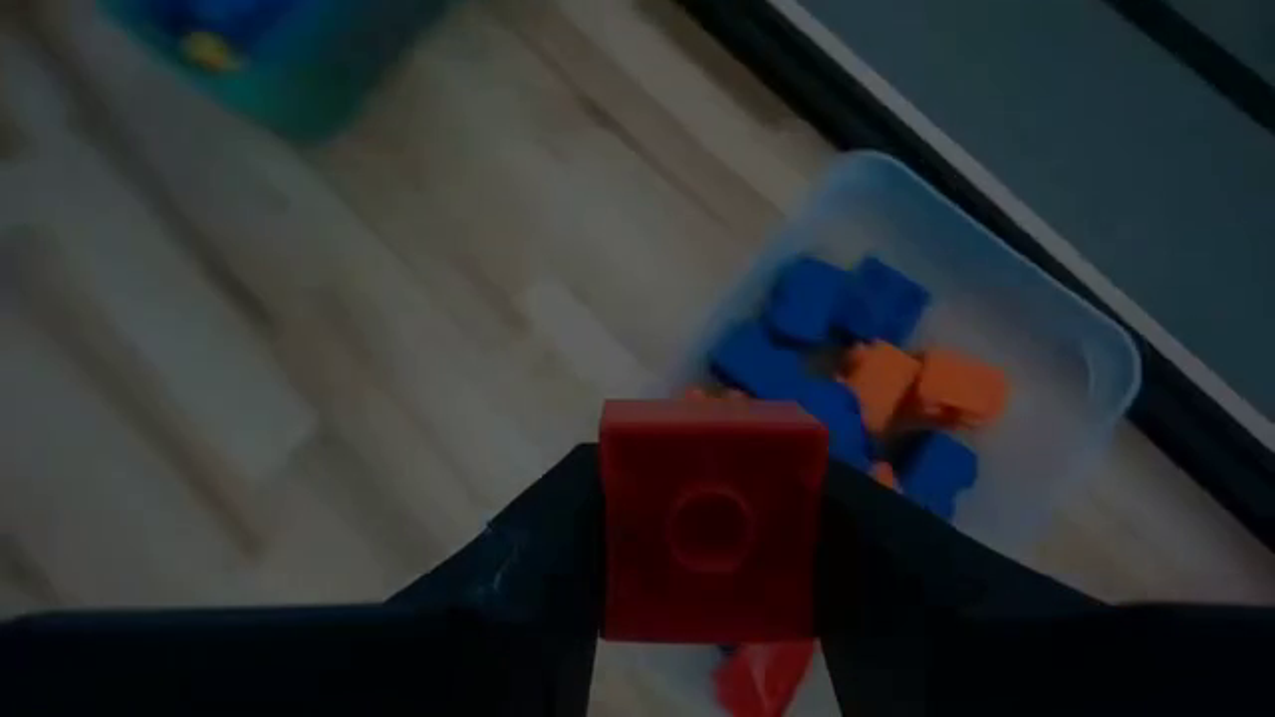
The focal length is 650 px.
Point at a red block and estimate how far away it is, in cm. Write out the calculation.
Position in the image: (712, 506)
Edges: (604, 516), (817, 533)
Span in the image = √((817 − 604)² + (533 − 516)²) = 214 px
Real span ≈ 2.9 cm
Distance = focal length × real span ÷ span in the image = 650 × 2.9 ÷ 214 = 8.8 cm
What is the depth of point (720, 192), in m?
0.291
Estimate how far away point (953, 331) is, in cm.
26.8
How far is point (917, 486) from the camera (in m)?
0.238
